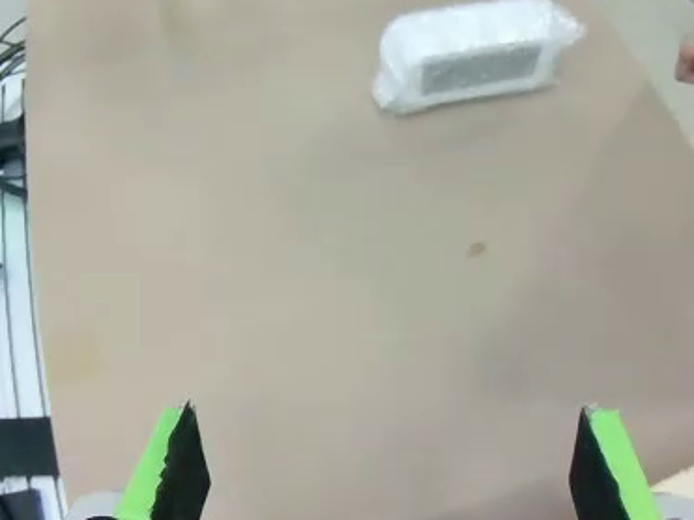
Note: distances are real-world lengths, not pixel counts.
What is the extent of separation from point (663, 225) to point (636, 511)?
0.503m

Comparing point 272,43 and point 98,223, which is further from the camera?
point 272,43

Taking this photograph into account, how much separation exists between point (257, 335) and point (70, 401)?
0.155 meters

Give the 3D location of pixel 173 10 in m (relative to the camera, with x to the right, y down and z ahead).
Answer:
(-0.182, -0.259, 0.656)

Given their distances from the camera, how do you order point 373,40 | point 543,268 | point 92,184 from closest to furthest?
point 543,268 < point 92,184 < point 373,40

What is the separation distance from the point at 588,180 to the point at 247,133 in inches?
11.88

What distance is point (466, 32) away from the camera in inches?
21.00

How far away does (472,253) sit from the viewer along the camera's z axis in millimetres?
533

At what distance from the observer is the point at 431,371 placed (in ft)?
1.614

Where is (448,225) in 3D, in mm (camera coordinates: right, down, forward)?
(82, -28, 544)

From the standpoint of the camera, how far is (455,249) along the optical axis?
53.4 cm

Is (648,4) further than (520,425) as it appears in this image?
Yes

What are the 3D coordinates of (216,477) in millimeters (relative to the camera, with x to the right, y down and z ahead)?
(-93, 156, 461)

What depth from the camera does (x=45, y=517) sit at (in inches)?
22.49

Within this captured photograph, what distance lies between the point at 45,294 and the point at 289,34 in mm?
336

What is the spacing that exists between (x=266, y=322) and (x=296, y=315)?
0.024 m

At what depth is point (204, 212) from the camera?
55.2 centimetres

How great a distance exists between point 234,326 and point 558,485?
268 millimetres

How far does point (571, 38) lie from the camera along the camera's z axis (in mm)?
550

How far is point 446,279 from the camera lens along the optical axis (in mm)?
524

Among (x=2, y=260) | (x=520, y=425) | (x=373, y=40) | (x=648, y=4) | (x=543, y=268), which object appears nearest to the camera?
(x=520, y=425)

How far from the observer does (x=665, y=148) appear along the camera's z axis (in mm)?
575

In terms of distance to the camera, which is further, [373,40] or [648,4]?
[648,4]
